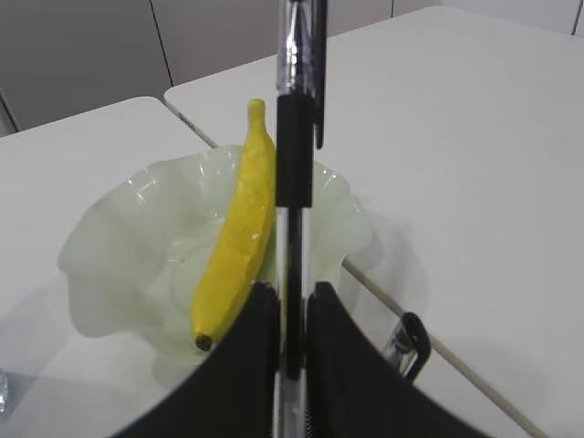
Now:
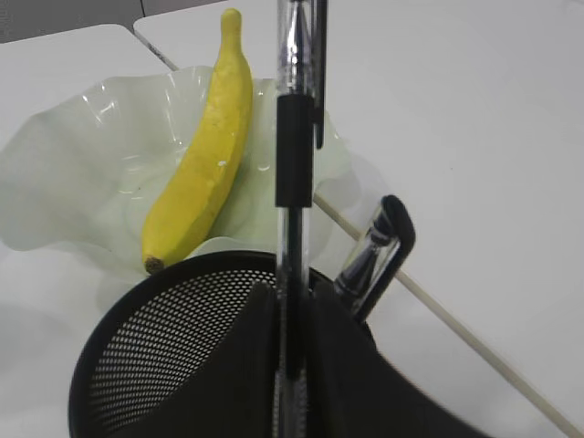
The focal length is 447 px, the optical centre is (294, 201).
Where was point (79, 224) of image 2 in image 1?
[133, 301]
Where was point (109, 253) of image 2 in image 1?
[160, 327]
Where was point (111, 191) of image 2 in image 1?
[158, 265]
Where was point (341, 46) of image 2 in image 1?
[356, 104]
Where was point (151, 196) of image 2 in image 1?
[193, 268]
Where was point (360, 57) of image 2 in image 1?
[375, 113]
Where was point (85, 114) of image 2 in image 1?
[132, 198]
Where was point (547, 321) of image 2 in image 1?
[566, 378]
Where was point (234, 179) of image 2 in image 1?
[267, 247]
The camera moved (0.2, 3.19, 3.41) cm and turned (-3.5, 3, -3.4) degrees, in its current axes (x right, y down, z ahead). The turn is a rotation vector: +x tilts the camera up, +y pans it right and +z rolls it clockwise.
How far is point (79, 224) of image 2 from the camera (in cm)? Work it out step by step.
In image 1: (133, 301)
Lens distortion: small
Corrected for the turn = (133, 301) rotated by (3.5, -3, 3.4) degrees = (103, 264)
Disparity in y = 264 - 224 = 40 px
Pixels from centre = 264 - 201 = 63 px
Depth = (focal length * move down - pixels from centre * move ahead) / disparity = (447 * 3.19 - 63 * 3.41) / 40 = (1425.93 - 214.83) / 40 = 1211.1 / 40 = 30.3 cm
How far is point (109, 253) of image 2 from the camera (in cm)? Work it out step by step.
In image 1: (160, 327)
Lens distortion: small
Corrected for the turn = (160, 327) rotated by (3.5, -3, 3.4) degrees = (130, 291)
Disparity in y = 291 - 253 = 38 px
Pixels from centre = 291 - 201 = 90 px
Depth = (focal length * move down - pixels from centre * move ahead) / disparity = (447 * 3.19 - 90 * 3.41) / 38 = (1425.93 - 306.9) / 38 = 1119.03 / 38 = 29.4 cm
